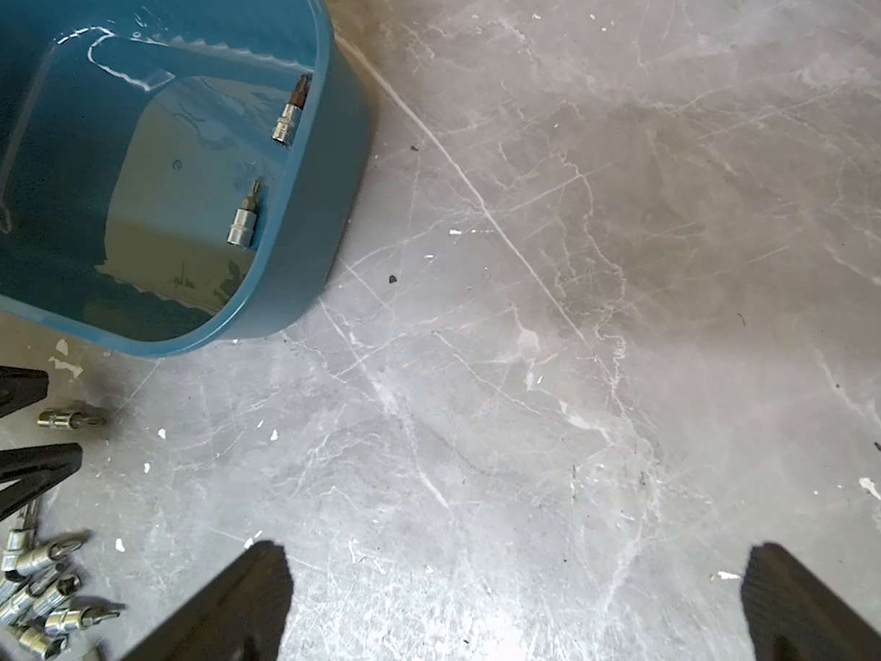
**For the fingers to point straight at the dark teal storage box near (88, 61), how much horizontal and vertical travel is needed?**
Just 25.7 centimeters to the left and 7.0 centimeters up.

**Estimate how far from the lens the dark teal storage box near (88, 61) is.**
I'd say 29.8 centimeters.

